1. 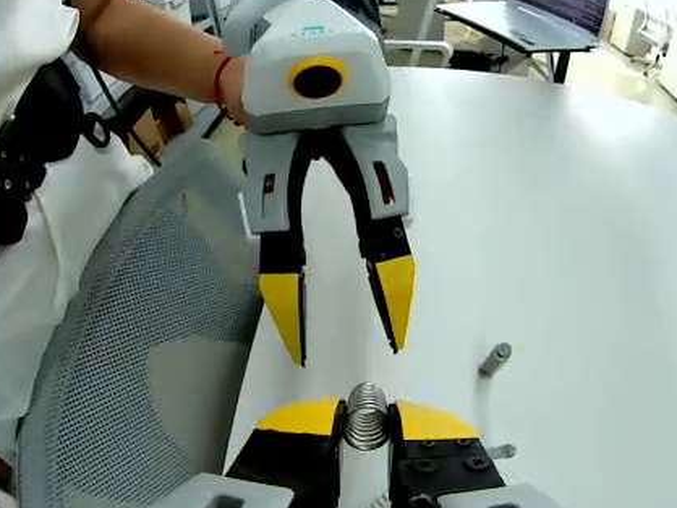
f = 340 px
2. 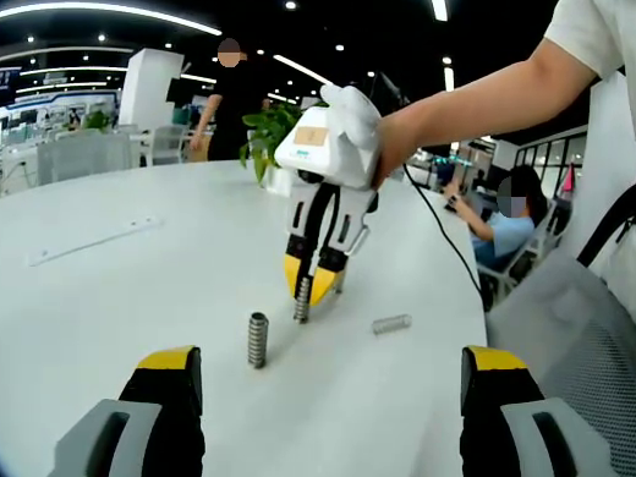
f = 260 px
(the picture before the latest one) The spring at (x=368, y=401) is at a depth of 11 cm.
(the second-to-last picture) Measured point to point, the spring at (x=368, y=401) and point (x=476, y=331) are 23 cm apart.
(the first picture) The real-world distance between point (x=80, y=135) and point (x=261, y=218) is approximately 18 cm.
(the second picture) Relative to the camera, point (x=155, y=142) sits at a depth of 243 cm.
